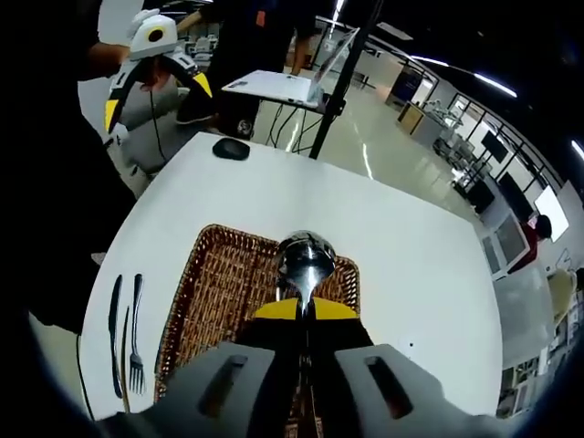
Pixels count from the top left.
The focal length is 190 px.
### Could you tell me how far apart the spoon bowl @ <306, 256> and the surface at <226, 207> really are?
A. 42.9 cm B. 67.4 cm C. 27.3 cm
C

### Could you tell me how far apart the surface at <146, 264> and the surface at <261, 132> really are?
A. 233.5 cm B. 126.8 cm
A

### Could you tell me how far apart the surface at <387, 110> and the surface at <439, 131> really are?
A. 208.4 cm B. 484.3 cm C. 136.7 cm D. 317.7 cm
A

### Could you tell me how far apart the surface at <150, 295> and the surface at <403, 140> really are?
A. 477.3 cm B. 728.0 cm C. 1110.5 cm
A

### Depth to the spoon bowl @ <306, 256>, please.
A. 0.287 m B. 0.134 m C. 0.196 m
B

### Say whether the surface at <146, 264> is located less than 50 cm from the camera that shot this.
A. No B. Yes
B

